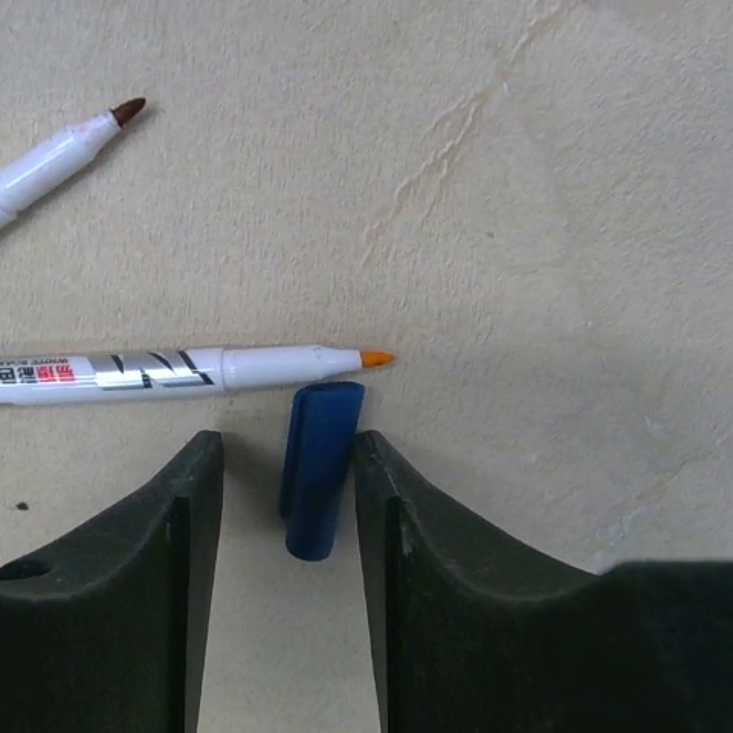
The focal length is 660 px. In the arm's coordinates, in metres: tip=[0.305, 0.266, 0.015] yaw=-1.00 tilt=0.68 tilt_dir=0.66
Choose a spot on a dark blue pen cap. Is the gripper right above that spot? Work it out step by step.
Dark blue pen cap: pixel (324, 403)
Going straight down, the gripper lands at: (288, 445)
Error right in the image ≈ 0.008 m
Error up in the image ≈ 0.011 m
Image right, in the arm's axes = (cos(yaw), sin(yaw)) = (cos(-1.00), sin(-1.00)) = (0.540, -0.841)
Image up, in the arm's axes = (-sin(yaw), cos(yaw)) = (0.841, 0.540)
Move = error right × image right + error up × image up = 0.008 × (0.540, -0.841) + 0.011 × (0.841, 0.540) = (0.014, -0.001) m
Target = tip + move = (0.305, 0.266) + (0.014, -0.001) = (0.319, 0.265) m
Length of the move = √(0.014² + (-0.001)²) = 0.014 m
Lined up (within 0.02 m)? 0.014 < 0.02, so yes
